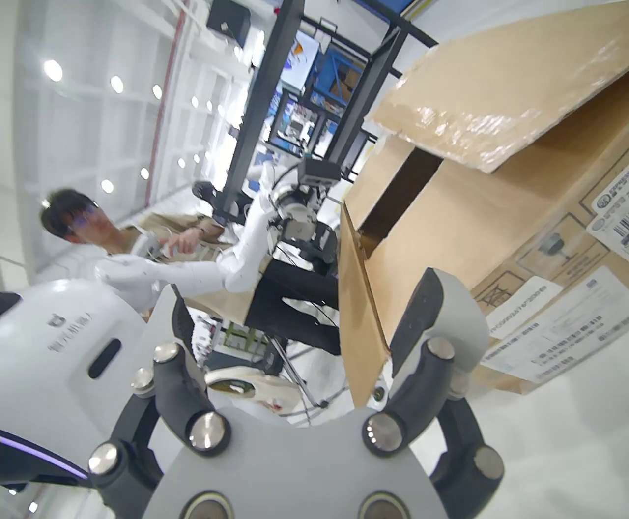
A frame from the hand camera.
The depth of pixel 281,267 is 101 cm.
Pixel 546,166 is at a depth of 11 cm.
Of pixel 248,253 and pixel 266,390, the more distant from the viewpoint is pixel 266,390.
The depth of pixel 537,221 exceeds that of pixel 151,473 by 5 cm.
